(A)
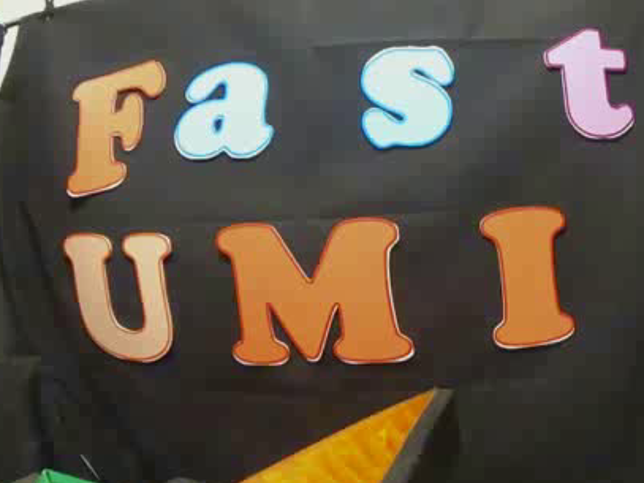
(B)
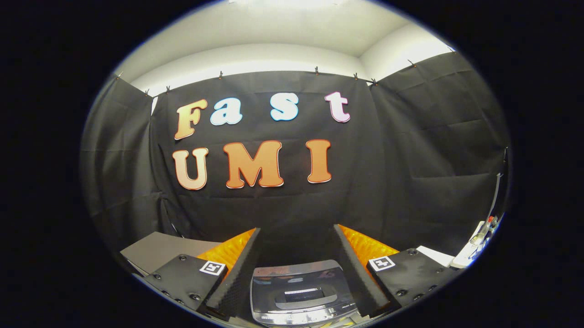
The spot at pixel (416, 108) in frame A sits 99 centimeters from the camera.
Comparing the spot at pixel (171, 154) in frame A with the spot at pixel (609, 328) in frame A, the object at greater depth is the spot at pixel (171, 154) in frame A.
